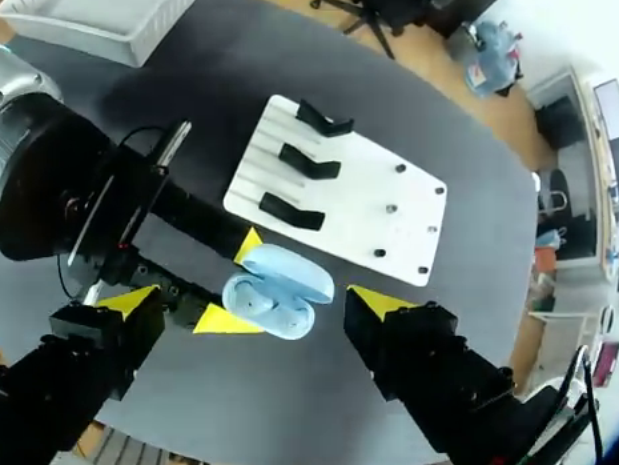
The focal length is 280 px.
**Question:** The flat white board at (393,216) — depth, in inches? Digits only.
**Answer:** 14.4

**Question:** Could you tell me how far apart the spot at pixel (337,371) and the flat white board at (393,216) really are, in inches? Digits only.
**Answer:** 8.4

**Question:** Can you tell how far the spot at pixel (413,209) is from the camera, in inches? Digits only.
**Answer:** 14.9

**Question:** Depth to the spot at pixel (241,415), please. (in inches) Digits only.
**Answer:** 11.6

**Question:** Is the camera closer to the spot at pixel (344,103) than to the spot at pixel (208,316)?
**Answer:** no

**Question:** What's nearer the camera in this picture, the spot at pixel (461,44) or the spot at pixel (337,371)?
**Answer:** spot at pixel (337,371)

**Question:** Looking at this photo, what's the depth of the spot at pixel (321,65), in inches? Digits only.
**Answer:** 14.2

